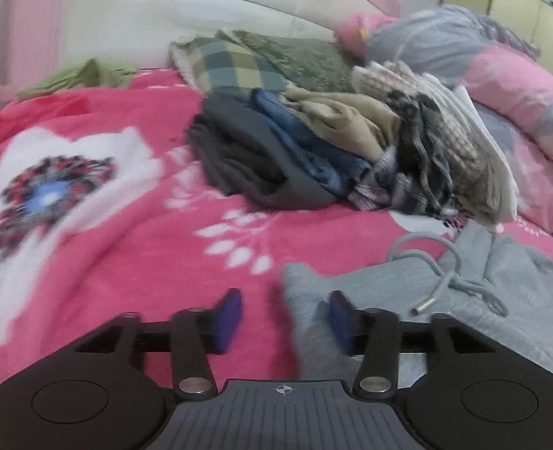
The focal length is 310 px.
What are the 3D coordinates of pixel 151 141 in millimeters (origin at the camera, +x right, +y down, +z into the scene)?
(-134, -88, 300)

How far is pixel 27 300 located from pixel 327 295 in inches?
6.82

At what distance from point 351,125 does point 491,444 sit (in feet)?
0.884

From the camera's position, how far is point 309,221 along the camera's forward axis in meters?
0.257

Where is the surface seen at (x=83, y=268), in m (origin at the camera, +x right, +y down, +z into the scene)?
(-0.113, 0.025, 0.152)

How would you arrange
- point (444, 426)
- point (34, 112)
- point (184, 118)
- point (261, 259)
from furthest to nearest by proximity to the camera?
point (184, 118) > point (34, 112) > point (261, 259) > point (444, 426)

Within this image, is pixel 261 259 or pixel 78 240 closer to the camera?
pixel 78 240

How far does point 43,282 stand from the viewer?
0.136 meters

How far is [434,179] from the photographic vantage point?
33.4 cm

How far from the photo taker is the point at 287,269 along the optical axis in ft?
0.569

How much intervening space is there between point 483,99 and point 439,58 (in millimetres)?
131

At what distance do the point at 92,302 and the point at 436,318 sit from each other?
0.538ft

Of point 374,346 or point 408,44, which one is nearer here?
point 374,346

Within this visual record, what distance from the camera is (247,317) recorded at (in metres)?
0.165

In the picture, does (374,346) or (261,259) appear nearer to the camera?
(374,346)

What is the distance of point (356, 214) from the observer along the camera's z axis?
0.963 ft

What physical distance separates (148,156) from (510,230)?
546mm

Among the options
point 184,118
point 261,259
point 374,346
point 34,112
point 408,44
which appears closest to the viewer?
point 374,346

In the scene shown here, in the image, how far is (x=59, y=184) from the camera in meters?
0.202

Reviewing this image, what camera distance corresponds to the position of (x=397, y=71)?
417mm

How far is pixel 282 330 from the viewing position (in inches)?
6.43

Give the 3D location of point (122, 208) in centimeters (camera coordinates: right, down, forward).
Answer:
(-10.3, -1.1, 18.7)

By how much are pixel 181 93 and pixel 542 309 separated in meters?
0.550
